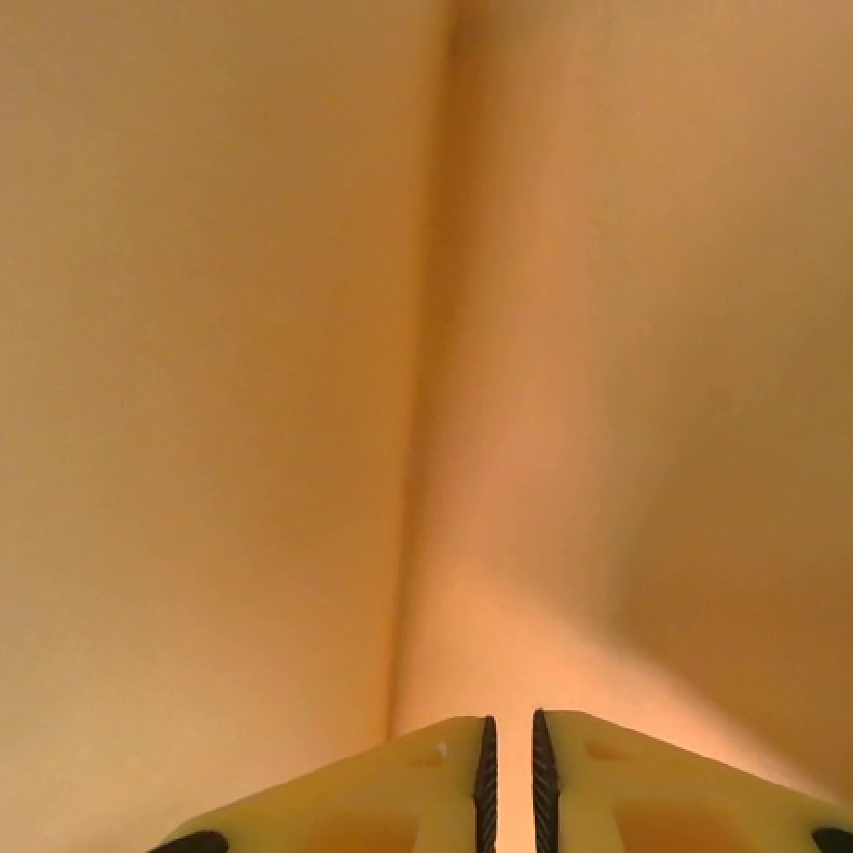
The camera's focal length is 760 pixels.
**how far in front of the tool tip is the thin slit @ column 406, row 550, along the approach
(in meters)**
0.049

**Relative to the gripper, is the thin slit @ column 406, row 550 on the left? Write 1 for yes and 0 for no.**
1

